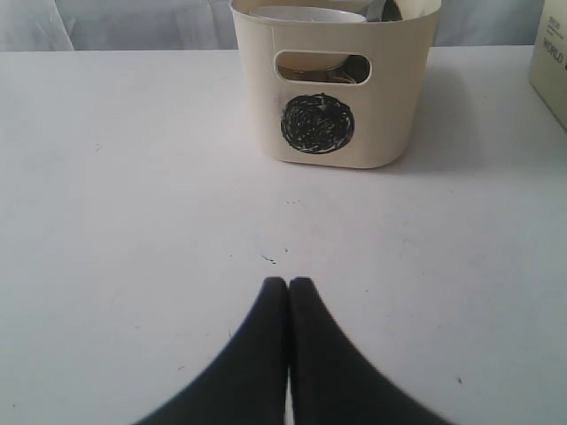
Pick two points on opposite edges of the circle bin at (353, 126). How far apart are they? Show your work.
Actual size: about 15.1 cm
Edges: (245, 84), (420, 84)
Apparent size = 420 - 245 = 175 px
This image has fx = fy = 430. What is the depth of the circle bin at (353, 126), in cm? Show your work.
Distance = focal length * actual size / apparent size = 430 * 15.1 / 175 = 37.1 cm
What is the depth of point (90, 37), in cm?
76.6
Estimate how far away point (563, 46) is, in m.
0.460
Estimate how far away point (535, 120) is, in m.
0.480
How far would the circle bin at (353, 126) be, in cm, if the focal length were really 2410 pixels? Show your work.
Distance = focal length * actual size / apparent size = 2410 * 15.1 / 175 = 207.9 cm
